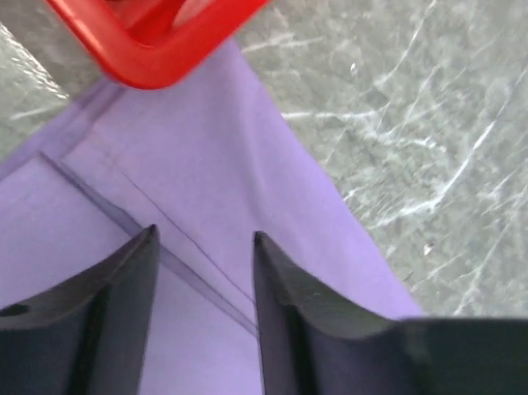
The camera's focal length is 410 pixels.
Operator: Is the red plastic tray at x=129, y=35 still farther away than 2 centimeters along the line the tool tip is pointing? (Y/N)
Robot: Y.
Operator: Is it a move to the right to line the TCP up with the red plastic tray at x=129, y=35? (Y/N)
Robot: N.
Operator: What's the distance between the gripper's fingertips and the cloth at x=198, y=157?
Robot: 9.3 centimeters from the fingertips.
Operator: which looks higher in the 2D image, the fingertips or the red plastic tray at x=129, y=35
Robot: In the 2D image, the red plastic tray at x=129, y=35 appears higher than the fingertips.
